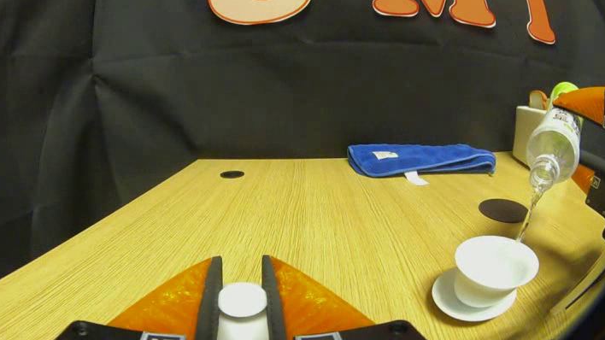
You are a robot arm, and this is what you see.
Out of the pale wood-grain table located at (x=308, y=219) and the round white ceramic teacup lid located at (x=242, y=325), the one further from the camera is the pale wood-grain table.
Looking through the camera, the point at (x=17, y=160) is about 32.0 cm away.
The photo places the point at (x=419, y=15) at a depth of 55.1 cm.
Straight-line distance, the pale wood-grain table located at (x=308, y=219) to the round white ceramic teacup lid located at (x=242, y=325): 32.8 cm.
The point at (x=325, y=11) and the point at (x=438, y=258) sit about 63.7 cm from each other.
The depth at the point at (x=295, y=41) is 61.5 cm.
